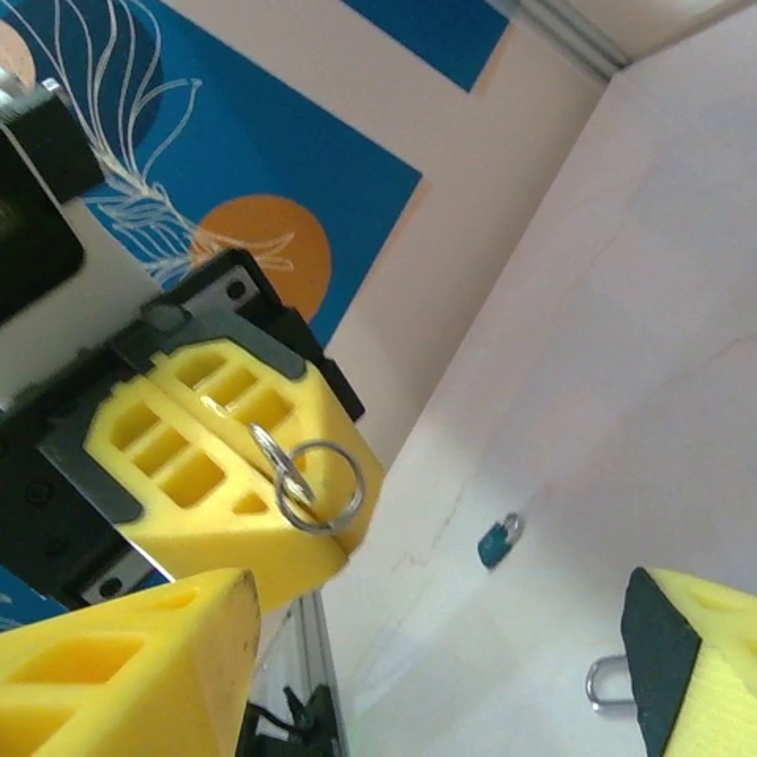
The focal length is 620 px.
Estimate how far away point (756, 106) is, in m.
0.441
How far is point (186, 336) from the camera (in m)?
0.150
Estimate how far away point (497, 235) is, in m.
0.758
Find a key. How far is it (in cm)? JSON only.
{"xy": [495, 543], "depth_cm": 44.5}
